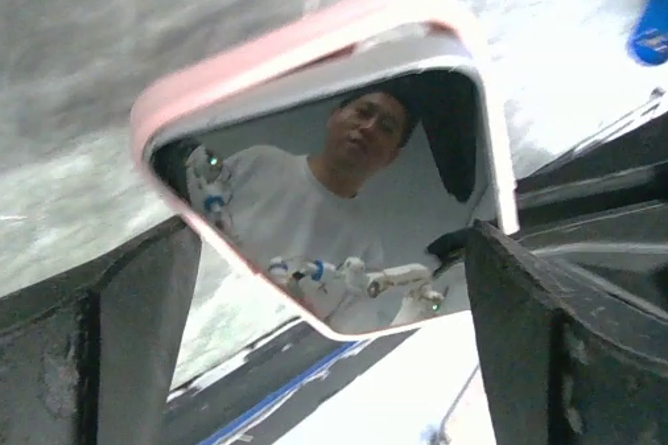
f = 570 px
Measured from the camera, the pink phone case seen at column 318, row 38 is 0.104 metres away.
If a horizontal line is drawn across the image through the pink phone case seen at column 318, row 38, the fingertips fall below it.
